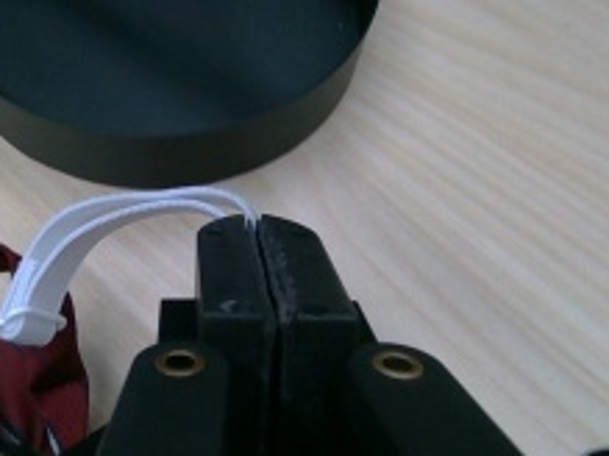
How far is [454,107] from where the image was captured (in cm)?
22.7

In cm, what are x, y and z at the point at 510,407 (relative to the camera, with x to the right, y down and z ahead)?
(5.5, 4.9, 17.8)

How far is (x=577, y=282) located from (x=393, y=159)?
66 mm

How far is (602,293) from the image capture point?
0.202 meters

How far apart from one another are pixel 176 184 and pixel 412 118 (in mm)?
88

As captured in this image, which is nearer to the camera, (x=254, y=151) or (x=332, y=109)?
(x=254, y=151)

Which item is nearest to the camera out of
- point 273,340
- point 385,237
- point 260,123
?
point 273,340

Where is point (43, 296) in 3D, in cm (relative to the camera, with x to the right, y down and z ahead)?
(-5.6, 1.5, 12.3)

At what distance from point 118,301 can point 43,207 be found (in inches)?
1.59

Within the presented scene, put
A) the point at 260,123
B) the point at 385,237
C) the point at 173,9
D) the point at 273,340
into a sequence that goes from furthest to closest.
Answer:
1. the point at 173,9
2. the point at 385,237
3. the point at 260,123
4. the point at 273,340

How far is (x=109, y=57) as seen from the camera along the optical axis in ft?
0.683

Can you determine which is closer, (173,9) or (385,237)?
(385,237)

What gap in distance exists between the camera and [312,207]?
0.197m

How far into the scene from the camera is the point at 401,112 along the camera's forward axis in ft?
0.727

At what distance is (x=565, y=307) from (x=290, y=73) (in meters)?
0.115

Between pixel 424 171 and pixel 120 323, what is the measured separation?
0.365ft

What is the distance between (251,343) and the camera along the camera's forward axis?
7.6 centimetres

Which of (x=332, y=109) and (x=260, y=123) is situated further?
(x=332, y=109)

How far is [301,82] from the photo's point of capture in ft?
0.712

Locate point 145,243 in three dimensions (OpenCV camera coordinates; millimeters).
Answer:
(-49, 5, 180)

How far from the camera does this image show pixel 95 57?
207 mm

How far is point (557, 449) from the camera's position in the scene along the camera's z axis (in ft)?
0.575

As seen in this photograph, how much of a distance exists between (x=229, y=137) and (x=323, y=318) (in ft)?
0.354
